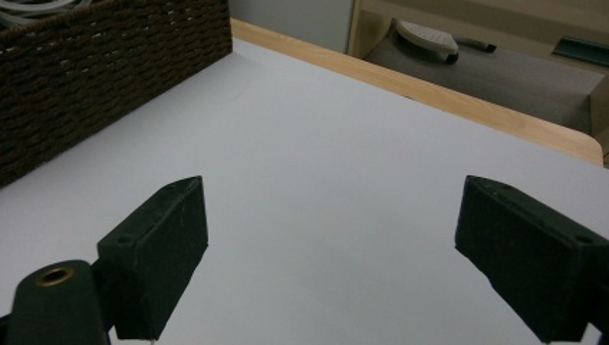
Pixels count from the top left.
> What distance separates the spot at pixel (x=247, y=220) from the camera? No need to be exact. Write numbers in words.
Twenty-eight centimetres.
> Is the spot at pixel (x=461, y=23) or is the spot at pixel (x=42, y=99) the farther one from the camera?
The spot at pixel (x=461, y=23).
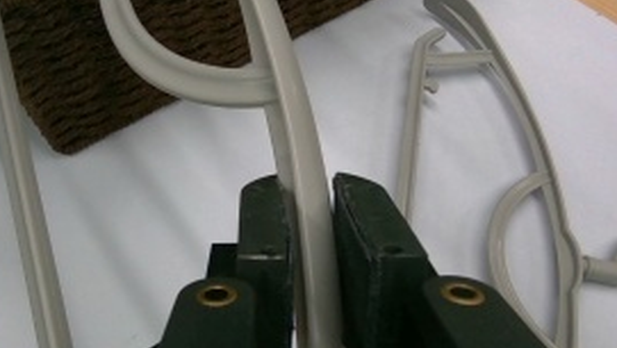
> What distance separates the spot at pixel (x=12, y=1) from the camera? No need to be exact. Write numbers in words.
Twenty-three centimetres.
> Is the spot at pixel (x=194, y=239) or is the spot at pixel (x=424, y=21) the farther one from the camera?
The spot at pixel (x=424, y=21).
